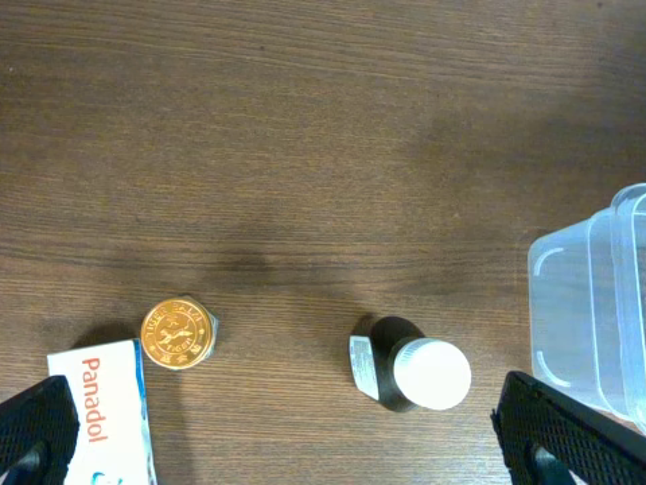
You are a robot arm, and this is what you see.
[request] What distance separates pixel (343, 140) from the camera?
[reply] The depth is 33.3 centimeters.
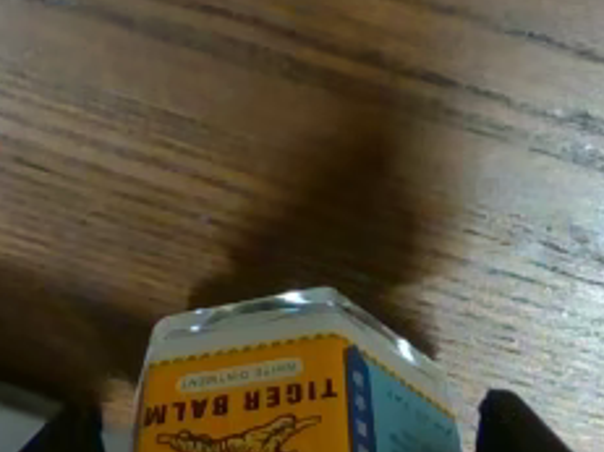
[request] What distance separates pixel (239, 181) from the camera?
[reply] The depth is 9.6 centimeters.
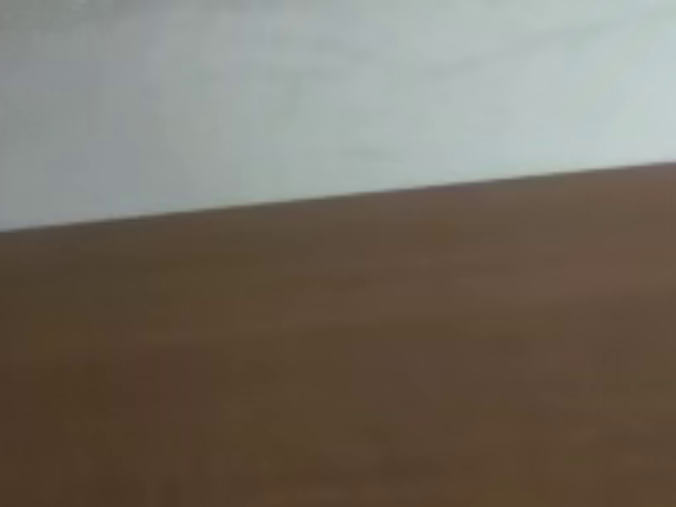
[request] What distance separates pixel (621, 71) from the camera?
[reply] The depth is 59.0 centimeters.
